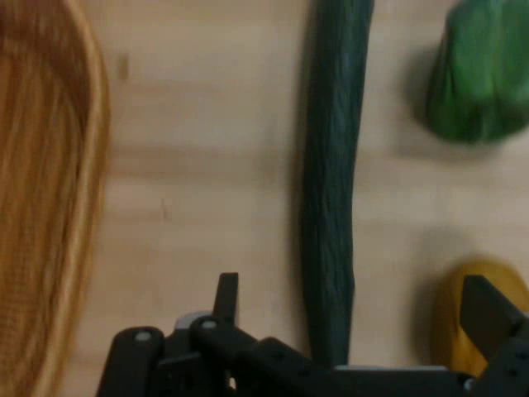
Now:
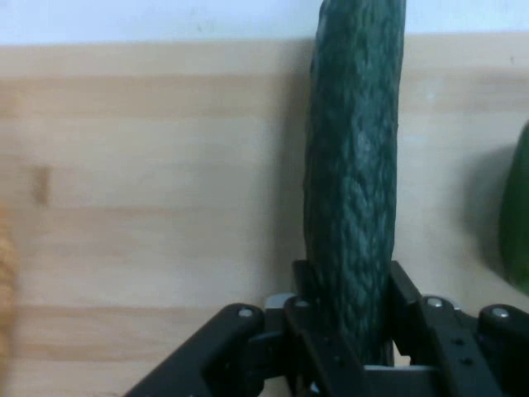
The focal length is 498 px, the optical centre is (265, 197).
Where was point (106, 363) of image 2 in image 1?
[168, 181]
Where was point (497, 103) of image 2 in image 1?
[433, 12]
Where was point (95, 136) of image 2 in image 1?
[156, 35]
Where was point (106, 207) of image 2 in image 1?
[165, 82]
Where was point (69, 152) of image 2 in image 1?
[139, 45]
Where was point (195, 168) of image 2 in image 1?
[225, 56]
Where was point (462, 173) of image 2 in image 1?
[406, 59]
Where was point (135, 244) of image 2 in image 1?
[186, 107]
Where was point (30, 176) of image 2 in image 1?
[114, 62]
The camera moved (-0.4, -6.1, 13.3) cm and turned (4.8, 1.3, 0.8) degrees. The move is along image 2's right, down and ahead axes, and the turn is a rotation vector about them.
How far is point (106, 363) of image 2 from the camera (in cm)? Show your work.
Match in image 1: (168, 181)
Lens distortion: small
Without the rotation = (168, 181) rotated by (-4.8, -1.3, -0.8) degrees = (156, 224)
Parallax in y = 224 - 363 = -139 px
Pixels from centre = 224 - 197 = 27 px
Depth = (focal length * move down - pixels from centre * move ahead) / parallax = (498 * (-6.1) - 27 * 13.3) / (-139) = (-3037.8 - 359.1) / (-139) = -3396.9 / (-139) = 24.4 cm
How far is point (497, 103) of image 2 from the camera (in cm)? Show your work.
Match in image 1: (433, 12)
Lens distortion: small
Without the rotation = (433, 12) rotated by (-4.8, -1.3, -0.8) degrees = (414, 57)
Parallax in x = 414 - 497 = -83 px
Pixels from centre = 414 - 265 = 149 px
Depth = (focal length * move right - pixels from centre * move ahead) / parallax = (498 * (-0.4) - 149 * 13.3) / (-83) = (-199.2 - 1981.7) / (-83) = -2180.9 / (-83) = 26.3 cm
